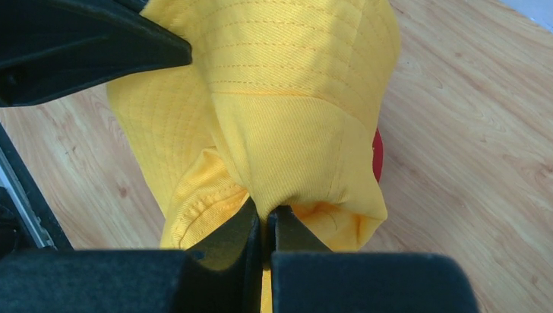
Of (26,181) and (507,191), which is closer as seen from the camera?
(507,191)

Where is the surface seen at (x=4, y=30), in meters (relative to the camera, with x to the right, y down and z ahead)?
(-0.099, -0.046, 0.120)

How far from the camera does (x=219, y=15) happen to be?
126 mm

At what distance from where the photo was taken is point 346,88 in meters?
0.120

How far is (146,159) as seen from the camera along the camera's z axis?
198 millimetres

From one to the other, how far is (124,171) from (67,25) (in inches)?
17.18

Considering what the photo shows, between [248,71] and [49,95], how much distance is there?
91 mm

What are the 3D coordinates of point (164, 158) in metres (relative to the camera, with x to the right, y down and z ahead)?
(-0.067, 0.001, 0.195)

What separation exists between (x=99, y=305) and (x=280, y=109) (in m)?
0.089

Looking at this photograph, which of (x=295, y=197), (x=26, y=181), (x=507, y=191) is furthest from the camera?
(x=26, y=181)

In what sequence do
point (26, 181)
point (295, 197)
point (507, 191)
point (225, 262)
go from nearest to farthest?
point (225, 262) → point (295, 197) → point (507, 191) → point (26, 181)

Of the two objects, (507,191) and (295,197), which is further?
(507,191)

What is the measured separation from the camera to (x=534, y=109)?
1.318 feet

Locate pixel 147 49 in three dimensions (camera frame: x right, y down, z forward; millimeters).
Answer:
(-56, -47, 143)

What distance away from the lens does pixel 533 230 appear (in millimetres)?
373

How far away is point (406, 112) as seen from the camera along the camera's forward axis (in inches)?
17.29

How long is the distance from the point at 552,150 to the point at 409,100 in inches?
7.01

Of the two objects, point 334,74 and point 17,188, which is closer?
point 334,74

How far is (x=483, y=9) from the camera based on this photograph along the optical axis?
0.445 m

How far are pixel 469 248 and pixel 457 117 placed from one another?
16.6 cm

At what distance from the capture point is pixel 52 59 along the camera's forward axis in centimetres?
13.7

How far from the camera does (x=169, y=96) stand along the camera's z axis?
0.574 ft

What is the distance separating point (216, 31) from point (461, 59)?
424mm
